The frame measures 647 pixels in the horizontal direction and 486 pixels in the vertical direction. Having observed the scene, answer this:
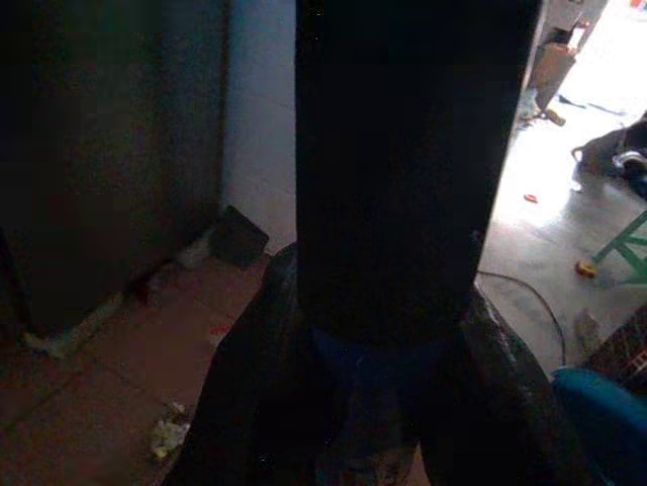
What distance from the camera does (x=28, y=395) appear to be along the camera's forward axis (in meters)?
0.85

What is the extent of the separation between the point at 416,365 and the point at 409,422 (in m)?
0.02

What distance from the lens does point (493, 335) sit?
0.213 feet

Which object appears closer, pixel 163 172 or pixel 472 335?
pixel 472 335

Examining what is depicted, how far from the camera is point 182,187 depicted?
1052mm

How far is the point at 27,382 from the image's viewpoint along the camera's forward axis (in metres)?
0.87

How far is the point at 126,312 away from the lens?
1044 millimetres

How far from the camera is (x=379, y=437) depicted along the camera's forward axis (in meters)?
0.07

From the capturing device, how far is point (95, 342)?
96.2cm

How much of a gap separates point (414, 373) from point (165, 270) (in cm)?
120.0

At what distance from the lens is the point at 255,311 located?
6.7cm

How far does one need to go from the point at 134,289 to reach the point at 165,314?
12.1 centimetres

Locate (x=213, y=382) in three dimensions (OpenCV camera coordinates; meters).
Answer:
(-0.016, 0.021, 0.060)

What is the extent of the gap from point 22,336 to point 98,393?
226 mm

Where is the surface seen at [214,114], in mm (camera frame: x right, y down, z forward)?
(-281, -324, 1054)

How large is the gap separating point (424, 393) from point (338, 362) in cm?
1.7

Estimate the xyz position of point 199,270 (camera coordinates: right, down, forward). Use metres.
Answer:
(-0.367, 0.091, 1.213)

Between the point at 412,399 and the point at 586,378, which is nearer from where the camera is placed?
the point at 412,399

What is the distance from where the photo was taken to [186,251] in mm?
1191

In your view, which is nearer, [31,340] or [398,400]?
[398,400]

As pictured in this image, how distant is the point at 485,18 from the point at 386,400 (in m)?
0.06
